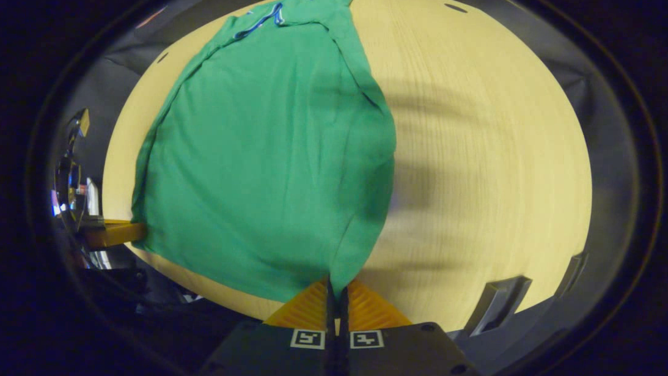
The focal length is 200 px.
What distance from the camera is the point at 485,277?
0.380 ft

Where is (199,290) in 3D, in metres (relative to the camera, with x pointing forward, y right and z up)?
(0.175, -0.177, -0.148)

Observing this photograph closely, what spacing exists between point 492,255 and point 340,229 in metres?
0.137

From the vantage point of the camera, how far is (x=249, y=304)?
0.521 ft

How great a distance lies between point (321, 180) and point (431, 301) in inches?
5.89

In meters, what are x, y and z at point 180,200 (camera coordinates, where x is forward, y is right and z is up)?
(0.169, -0.172, -0.014)

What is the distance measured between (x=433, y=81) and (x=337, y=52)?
9.7 cm

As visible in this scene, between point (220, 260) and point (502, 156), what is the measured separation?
283 mm

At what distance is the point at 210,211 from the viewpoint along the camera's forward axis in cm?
16.1

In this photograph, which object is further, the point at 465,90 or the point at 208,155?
the point at 208,155

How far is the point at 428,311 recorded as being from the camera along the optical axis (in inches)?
4.91

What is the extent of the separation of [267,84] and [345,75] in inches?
2.98

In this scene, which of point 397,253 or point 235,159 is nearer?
point 397,253

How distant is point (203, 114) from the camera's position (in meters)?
0.170

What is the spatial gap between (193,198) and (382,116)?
7.89 inches

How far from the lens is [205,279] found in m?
0.170

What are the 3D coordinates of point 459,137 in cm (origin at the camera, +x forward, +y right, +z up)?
(13.0, 10.1, 4.8)

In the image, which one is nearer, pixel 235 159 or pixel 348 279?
pixel 348 279

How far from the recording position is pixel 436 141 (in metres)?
0.134

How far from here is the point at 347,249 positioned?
137 mm

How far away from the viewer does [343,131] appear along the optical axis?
0.143 metres
